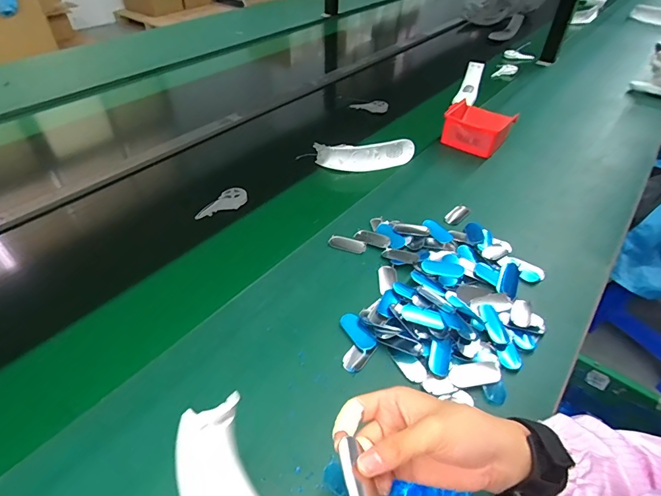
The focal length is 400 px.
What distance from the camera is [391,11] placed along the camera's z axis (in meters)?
2.271

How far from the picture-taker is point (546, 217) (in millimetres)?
657

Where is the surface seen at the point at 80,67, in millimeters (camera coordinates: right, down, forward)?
(-1290, -929, 2042)

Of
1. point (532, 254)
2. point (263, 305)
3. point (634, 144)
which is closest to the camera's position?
point (263, 305)

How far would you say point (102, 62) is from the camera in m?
2.104

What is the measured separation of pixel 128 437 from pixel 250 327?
16.6 cm

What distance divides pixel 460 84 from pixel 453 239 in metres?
0.672

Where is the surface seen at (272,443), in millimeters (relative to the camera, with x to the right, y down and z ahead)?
(-58, 198, 400)

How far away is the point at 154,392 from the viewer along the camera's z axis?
0.431 metres

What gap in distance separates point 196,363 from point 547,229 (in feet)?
1.843

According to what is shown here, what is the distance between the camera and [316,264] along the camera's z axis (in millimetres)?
586

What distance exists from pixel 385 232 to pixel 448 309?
17.0cm

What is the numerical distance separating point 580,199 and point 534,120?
1.499 feet

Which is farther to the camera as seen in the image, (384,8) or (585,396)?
(384,8)

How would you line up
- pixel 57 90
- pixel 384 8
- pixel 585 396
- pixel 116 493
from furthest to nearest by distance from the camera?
pixel 384 8 → pixel 57 90 → pixel 585 396 → pixel 116 493

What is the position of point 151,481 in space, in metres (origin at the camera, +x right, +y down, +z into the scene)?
(-0.167, 0.217, 0.369)

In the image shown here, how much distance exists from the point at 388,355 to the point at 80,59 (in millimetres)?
2343

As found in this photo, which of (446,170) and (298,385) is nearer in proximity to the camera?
(298,385)

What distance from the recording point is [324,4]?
1.525 metres

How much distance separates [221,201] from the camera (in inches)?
26.99

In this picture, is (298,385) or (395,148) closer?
(298,385)

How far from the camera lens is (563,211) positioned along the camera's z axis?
2.189ft

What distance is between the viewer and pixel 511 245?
610mm
